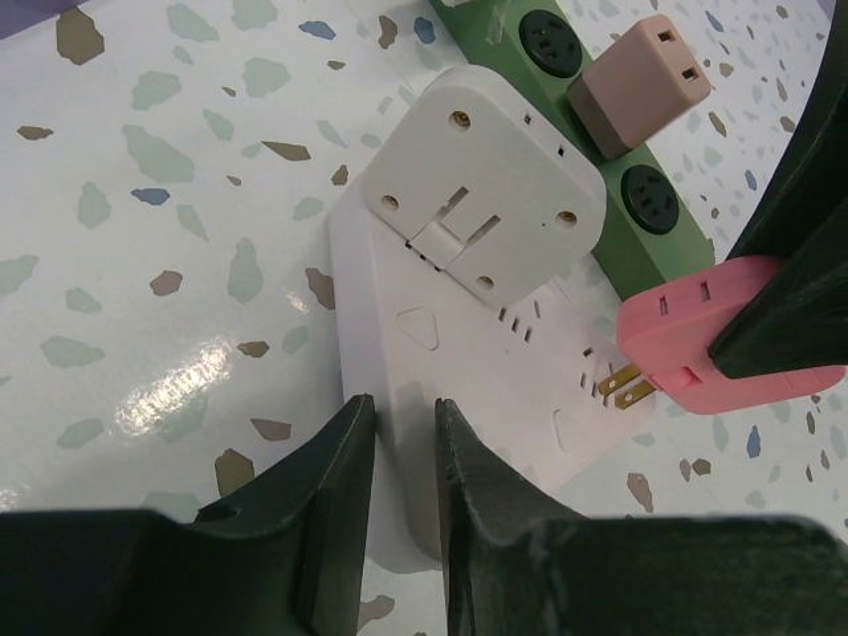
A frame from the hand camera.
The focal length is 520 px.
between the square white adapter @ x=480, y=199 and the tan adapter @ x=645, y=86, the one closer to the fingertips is the square white adapter.
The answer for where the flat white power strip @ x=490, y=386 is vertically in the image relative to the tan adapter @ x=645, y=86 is down.
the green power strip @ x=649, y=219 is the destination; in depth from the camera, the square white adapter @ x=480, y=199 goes farther
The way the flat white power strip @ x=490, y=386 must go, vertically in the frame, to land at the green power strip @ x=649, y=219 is up.
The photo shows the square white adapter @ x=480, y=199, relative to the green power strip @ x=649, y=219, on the left.
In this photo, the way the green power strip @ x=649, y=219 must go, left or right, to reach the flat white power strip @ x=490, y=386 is left.
